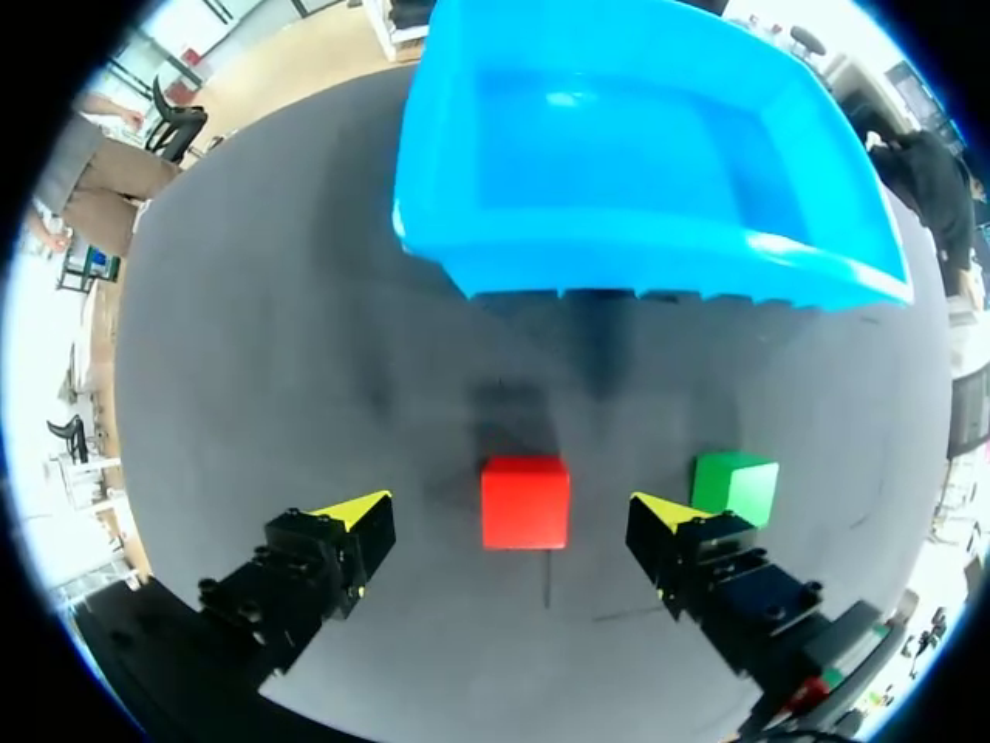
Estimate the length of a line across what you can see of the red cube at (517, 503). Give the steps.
Physical span ≈ 3.0 cm
Endpoints: (481, 503), (570, 503)
Span in the image = 570 - 481 = 89 px
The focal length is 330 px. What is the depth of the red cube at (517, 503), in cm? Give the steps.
Depth = focal length · physical span / span in the image = 330 · 3.0 / 89 = 11.1 cm
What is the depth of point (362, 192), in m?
0.14
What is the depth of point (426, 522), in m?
0.13
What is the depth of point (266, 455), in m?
0.14
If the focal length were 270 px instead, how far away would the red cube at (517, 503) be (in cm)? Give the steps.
Depth = focal length · physical span / span in the image = 270 · 3.0 / 89 = 9.1 cm
